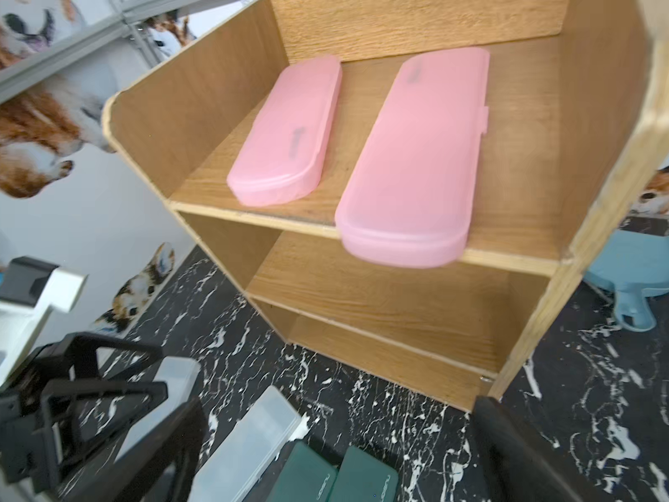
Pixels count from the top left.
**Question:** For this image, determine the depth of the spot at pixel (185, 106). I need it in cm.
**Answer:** 25.8 centimetres

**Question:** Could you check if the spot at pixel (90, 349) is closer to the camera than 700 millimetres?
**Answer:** Yes

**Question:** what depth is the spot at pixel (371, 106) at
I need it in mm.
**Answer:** 265 millimetres

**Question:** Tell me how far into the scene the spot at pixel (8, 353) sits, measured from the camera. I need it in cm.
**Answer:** 21.3 centimetres

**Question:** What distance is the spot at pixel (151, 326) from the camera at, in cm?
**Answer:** 62.9 centimetres

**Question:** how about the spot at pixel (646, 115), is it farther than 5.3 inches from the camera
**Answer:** No

